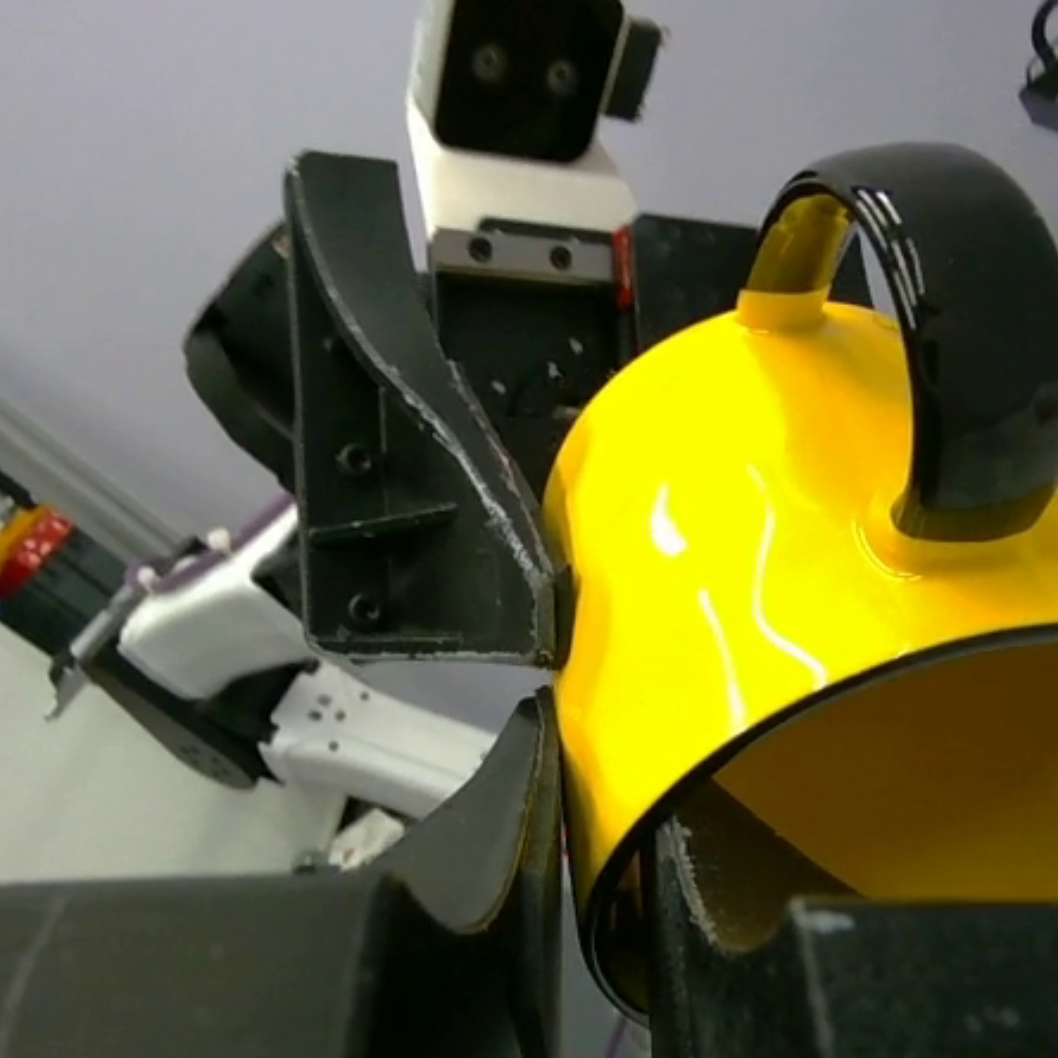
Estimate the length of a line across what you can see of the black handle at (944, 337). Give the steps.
Physical size ≈ 4.3 cm
Opposite edges: (817, 164), (1055, 488)
Apparent size = √((1055 - 817)² + (488 - 164)²) = 402 px
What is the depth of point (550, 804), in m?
0.099
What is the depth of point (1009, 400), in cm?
8.9
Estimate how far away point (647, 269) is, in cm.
22.5
